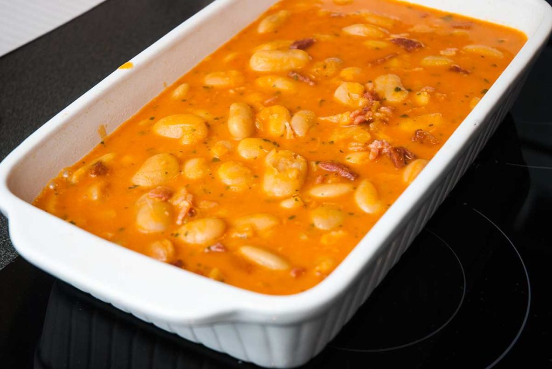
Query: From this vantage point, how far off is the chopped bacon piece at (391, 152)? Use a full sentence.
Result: The picture puts the chopped bacon piece at (391, 152) at a depth of 44.9 cm.
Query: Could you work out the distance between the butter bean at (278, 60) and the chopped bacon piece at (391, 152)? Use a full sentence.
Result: Taking depth into account, the butter bean at (278, 60) and the chopped bacon piece at (391, 152) are 8.8 cm apart.
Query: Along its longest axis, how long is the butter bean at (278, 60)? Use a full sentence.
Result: Measured end to end, the butter bean at (278, 60) is approximately 2.9 cm.
